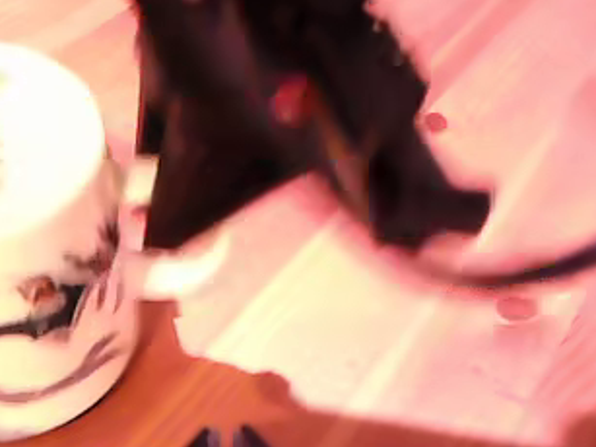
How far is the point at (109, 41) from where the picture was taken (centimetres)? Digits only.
38.9
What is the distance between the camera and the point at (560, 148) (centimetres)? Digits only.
40.4
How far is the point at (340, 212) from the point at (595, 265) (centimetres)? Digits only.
10.1
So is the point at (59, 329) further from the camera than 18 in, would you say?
no
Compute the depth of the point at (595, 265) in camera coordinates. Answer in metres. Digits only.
0.356
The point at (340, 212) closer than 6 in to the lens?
no
